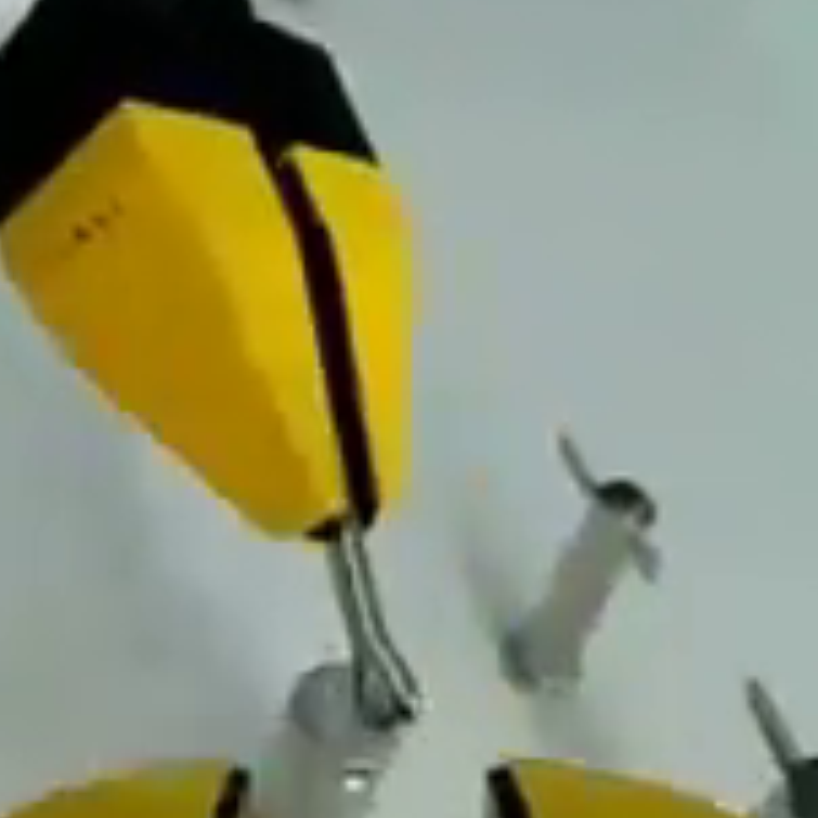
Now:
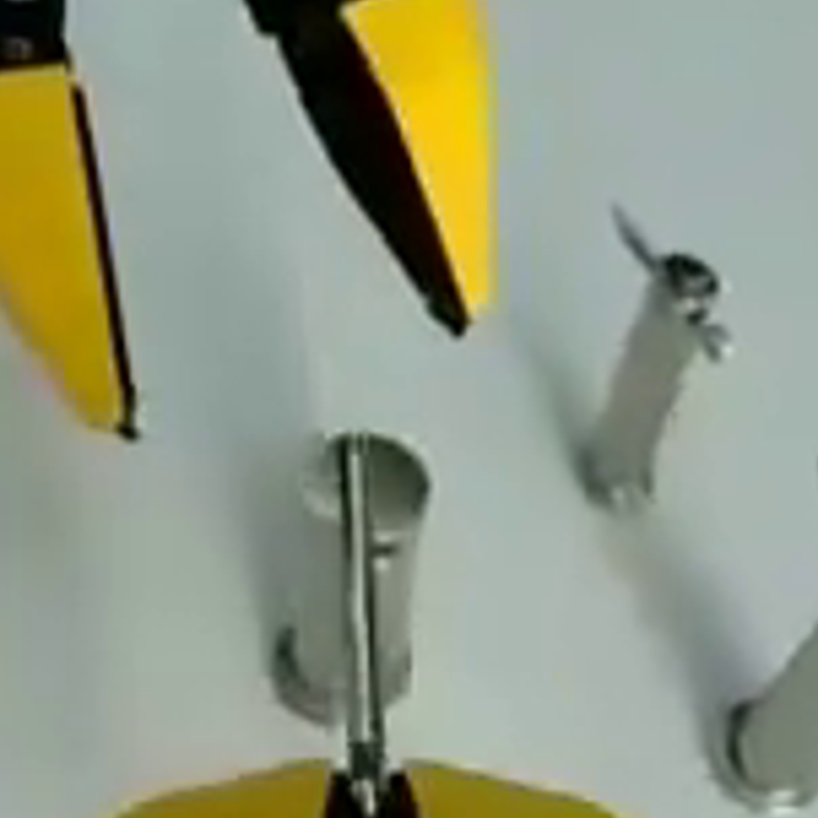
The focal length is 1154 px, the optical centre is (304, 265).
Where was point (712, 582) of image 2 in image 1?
[636, 767]
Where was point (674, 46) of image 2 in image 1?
[599, 224]
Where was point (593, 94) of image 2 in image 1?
[523, 276]
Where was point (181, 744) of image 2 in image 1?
out of view
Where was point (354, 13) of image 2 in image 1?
moved
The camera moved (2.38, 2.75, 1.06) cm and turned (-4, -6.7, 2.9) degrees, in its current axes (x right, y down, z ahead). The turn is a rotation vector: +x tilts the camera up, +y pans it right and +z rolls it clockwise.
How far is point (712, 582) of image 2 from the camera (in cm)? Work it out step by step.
Match in image 1: (636, 767)
Lens distortion: too large to triangulate
Depth ≈ 22.7 cm
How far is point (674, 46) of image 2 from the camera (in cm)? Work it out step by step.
Match in image 1: (599, 224)
Lens distortion: too large to triangulate
Depth ≈ 38.9 cm
